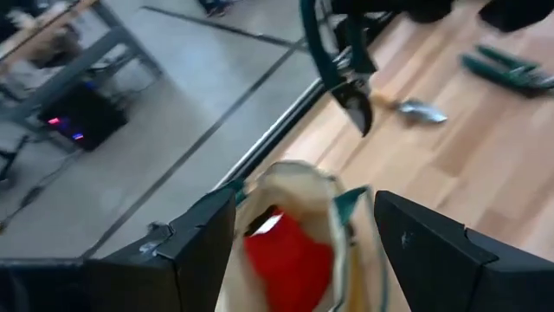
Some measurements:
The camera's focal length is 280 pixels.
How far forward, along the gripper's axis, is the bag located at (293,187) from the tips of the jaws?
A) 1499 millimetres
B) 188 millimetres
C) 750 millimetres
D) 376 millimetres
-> B)
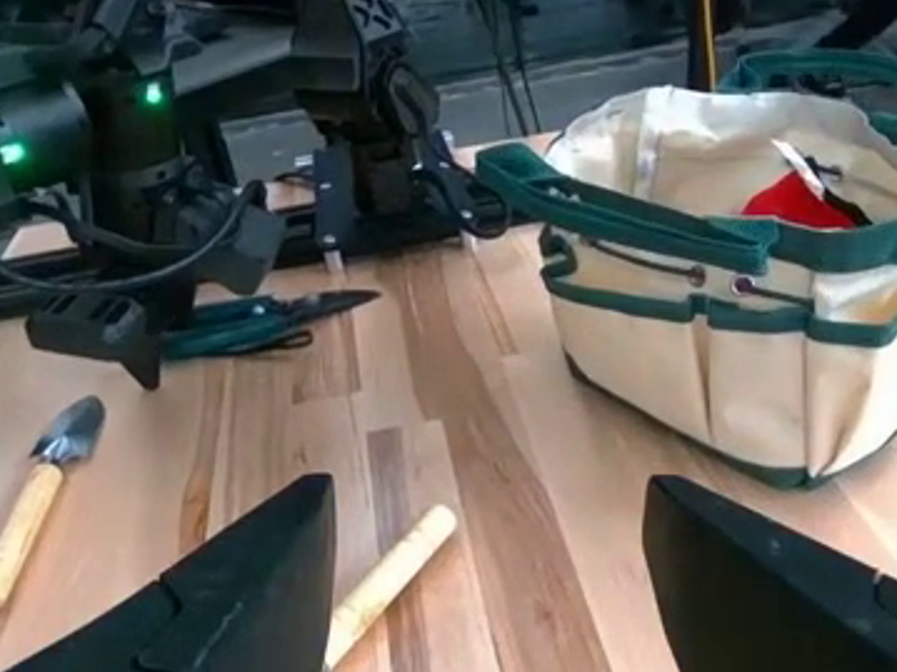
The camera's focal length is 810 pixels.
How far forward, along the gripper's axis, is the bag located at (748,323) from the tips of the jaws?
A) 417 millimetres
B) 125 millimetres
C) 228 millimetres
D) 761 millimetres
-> C)
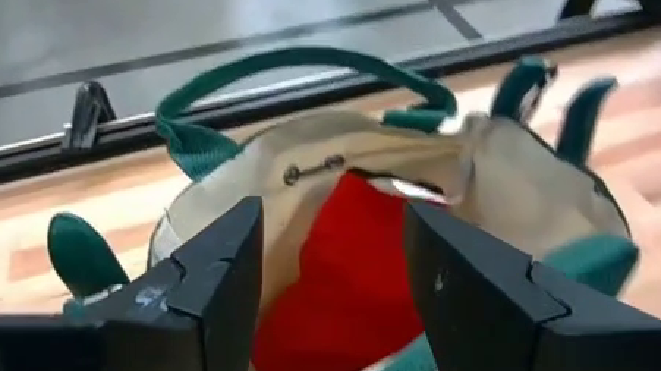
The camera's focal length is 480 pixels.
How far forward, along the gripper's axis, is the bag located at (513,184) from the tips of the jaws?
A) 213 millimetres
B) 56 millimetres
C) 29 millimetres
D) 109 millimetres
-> D)
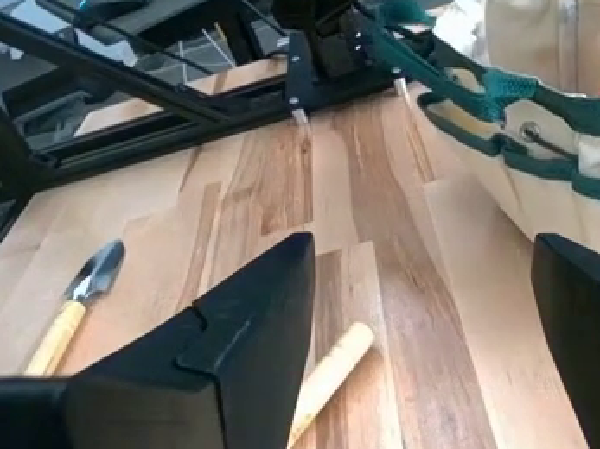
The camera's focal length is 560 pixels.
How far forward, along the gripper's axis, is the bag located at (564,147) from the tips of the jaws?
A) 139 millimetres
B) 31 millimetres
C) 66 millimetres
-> A)
